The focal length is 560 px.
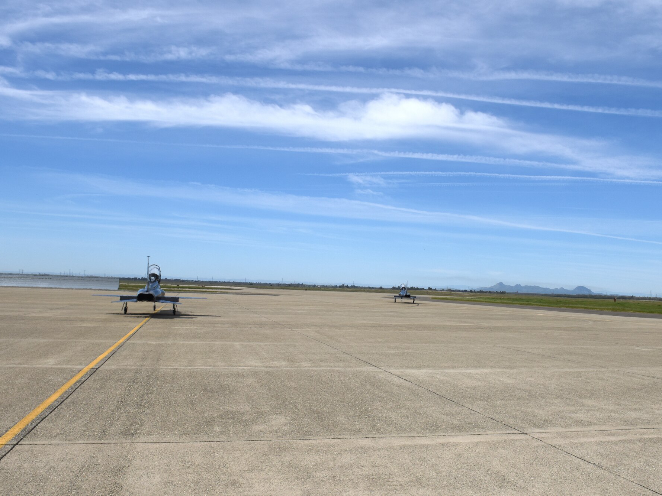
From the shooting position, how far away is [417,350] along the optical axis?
15594mm

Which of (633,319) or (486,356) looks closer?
(486,356)

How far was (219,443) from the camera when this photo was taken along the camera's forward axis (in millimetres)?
6186

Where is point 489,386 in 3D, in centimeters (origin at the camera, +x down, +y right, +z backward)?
(257, 295, -1030)

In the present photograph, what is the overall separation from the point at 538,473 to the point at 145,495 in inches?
145

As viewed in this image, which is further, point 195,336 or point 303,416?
point 195,336

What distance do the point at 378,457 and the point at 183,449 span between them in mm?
2062

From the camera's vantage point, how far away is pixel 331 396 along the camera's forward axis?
351 inches

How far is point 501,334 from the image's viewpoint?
21.9 metres

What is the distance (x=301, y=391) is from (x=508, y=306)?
48.4m

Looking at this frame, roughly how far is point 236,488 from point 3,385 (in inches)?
242

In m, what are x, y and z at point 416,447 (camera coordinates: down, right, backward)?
(2.24, 0.95, -6.20)

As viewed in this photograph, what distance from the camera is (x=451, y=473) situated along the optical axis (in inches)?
213

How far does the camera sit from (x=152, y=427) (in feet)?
22.0

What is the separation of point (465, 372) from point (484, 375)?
0.47 m

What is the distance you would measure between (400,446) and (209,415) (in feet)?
8.73

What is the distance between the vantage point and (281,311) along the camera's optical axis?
3390 cm

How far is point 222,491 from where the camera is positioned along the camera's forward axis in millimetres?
4772

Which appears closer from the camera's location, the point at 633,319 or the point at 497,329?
the point at 497,329

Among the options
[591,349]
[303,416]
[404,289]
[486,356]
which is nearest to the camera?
[303,416]

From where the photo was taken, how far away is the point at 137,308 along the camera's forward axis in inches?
1323

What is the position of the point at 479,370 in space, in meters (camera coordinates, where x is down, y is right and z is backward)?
(2.70, 3.27, -12.20)

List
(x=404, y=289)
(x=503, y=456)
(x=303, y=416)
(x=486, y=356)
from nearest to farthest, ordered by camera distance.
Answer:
(x=503, y=456) → (x=303, y=416) → (x=486, y=356) → (x=404, y=289)
